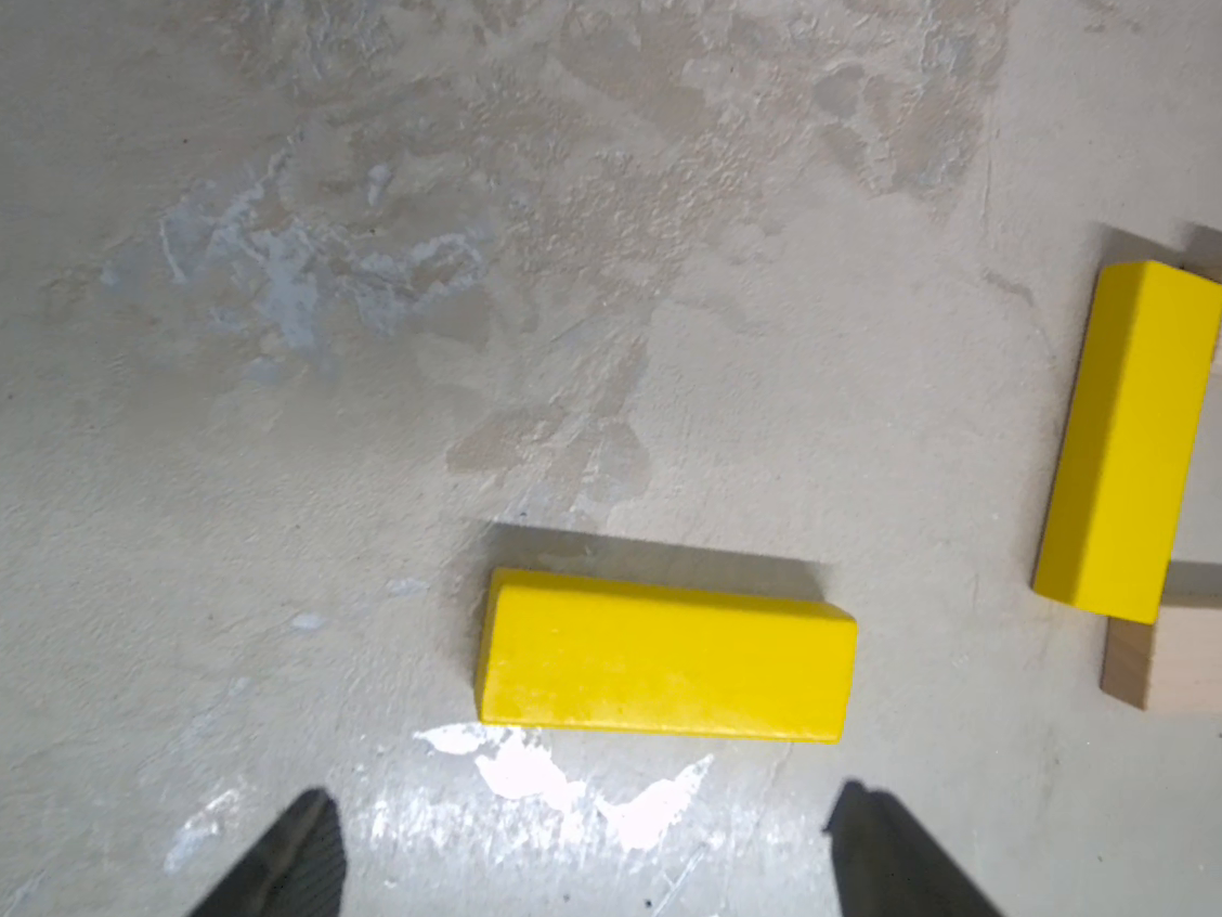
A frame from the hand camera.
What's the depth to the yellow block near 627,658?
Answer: roughly 16.8 centimeters
